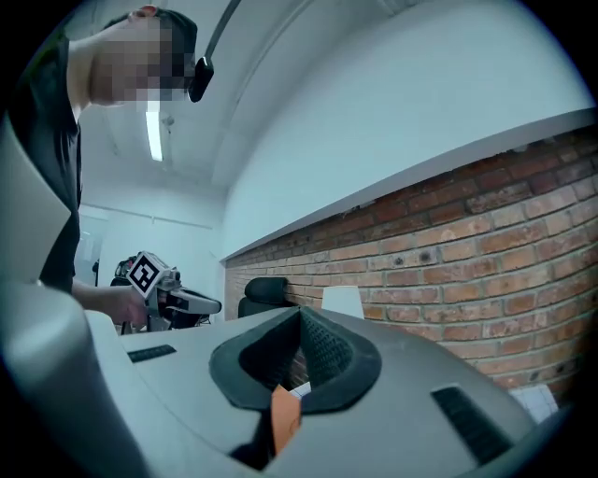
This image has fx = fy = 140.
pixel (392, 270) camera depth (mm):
425
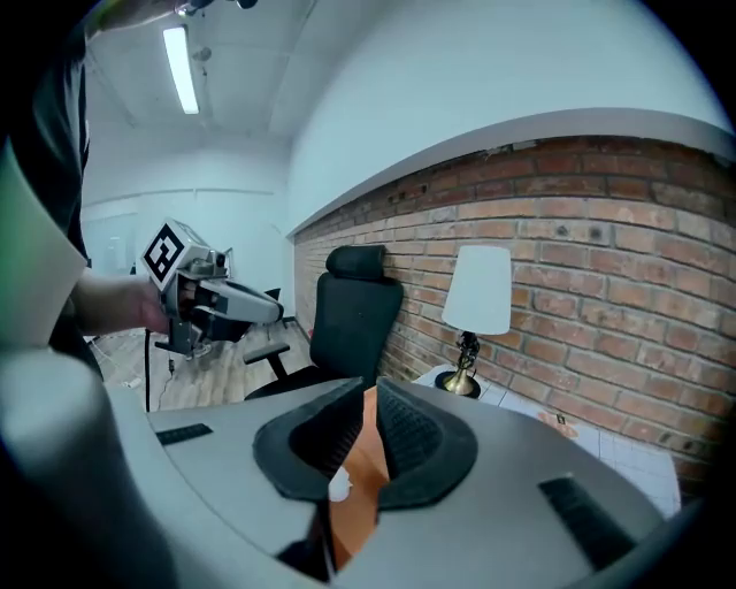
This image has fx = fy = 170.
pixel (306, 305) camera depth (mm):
2147
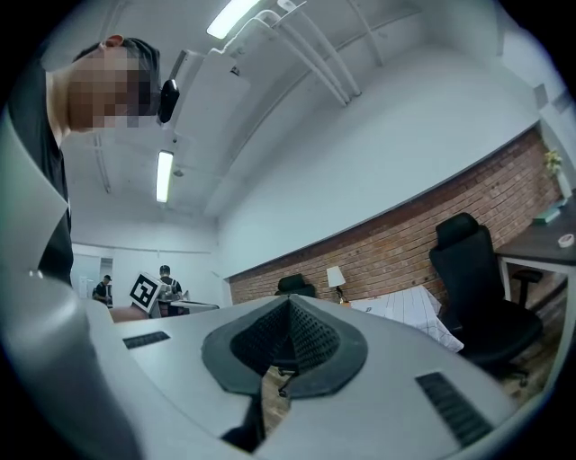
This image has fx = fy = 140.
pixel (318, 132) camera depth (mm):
1506
